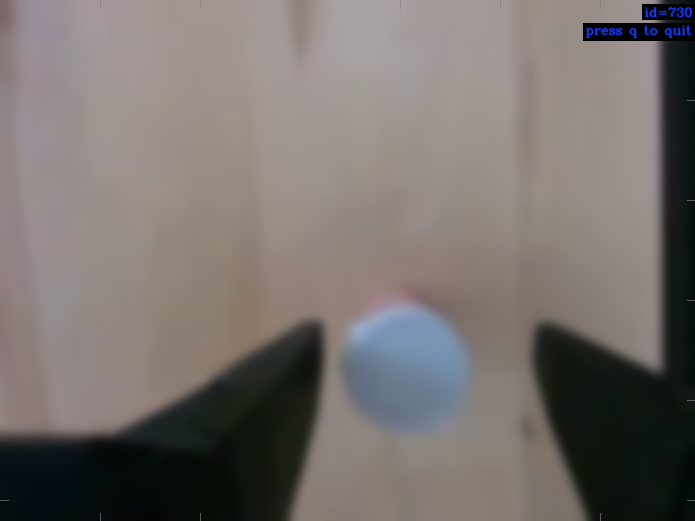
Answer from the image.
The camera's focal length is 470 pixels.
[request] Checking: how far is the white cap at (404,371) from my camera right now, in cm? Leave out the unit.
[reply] 10
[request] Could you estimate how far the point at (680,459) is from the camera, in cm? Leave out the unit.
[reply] 6
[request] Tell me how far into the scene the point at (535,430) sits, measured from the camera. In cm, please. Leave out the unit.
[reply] 16
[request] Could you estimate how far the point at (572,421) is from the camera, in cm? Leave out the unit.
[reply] 8
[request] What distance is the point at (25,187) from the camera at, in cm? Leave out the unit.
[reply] 16
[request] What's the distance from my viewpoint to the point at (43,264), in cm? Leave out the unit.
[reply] 16
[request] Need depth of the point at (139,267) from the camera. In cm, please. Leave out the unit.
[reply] 16
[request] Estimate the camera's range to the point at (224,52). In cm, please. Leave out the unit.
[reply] 16
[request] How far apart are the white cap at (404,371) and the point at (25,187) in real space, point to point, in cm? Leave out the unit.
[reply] 14
